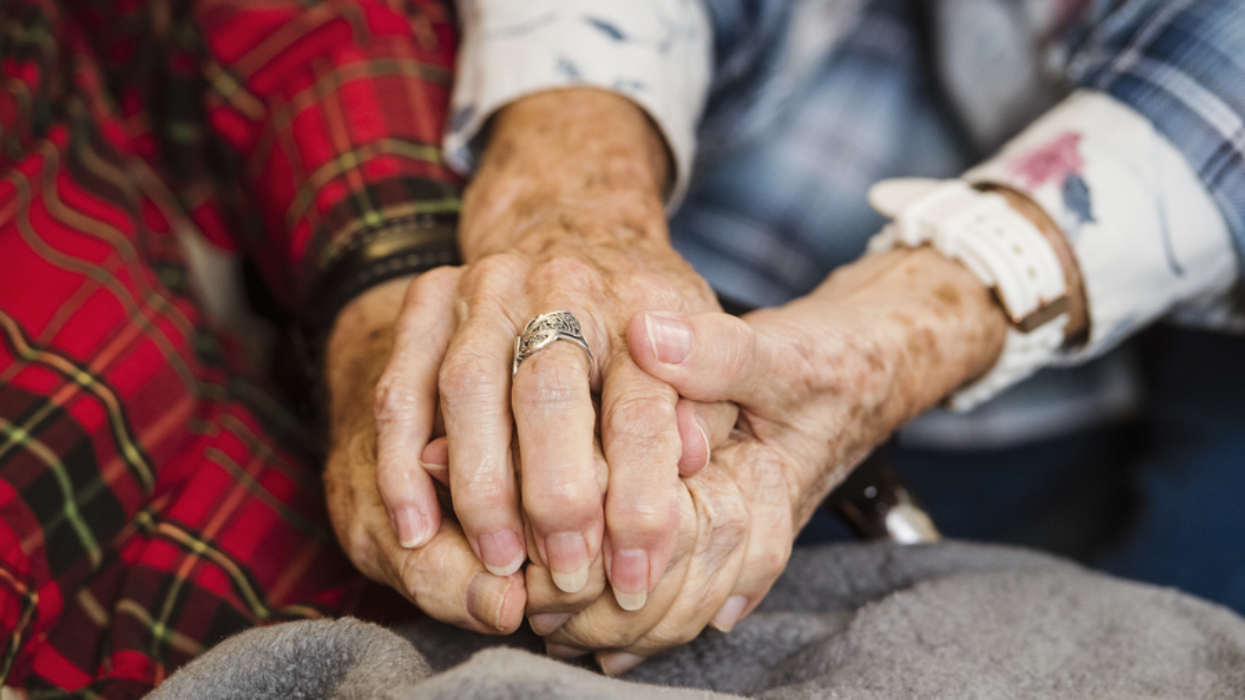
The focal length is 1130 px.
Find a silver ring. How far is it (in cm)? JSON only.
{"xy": [548, 335], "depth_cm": 30.4}
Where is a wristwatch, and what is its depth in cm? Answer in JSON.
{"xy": [991, 262], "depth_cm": 38.4}
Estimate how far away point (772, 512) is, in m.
0.325
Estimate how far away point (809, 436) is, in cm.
34.3
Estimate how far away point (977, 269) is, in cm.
39.0
